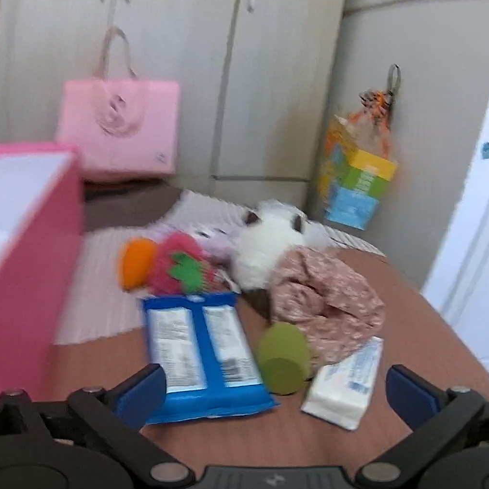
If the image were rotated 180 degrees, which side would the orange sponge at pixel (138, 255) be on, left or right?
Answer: right
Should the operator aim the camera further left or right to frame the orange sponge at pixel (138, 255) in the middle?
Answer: left
